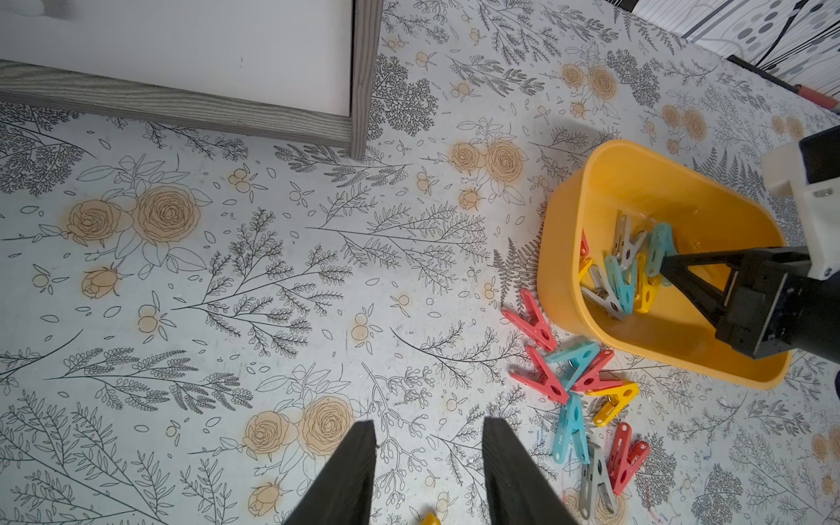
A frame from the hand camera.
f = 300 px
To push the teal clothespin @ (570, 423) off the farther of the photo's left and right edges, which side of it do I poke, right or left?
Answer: right
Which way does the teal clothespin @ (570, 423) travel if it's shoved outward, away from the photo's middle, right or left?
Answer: right
